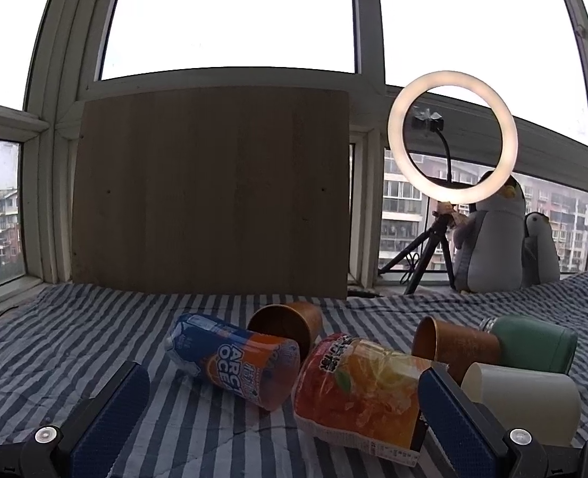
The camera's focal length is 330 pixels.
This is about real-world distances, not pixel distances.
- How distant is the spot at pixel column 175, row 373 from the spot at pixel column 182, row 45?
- 65.5 cm.
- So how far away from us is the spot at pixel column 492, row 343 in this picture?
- 28.2 cm.
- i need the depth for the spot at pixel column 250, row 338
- 26.8 cm.
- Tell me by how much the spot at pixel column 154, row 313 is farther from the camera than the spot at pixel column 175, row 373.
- 15.0 cm.
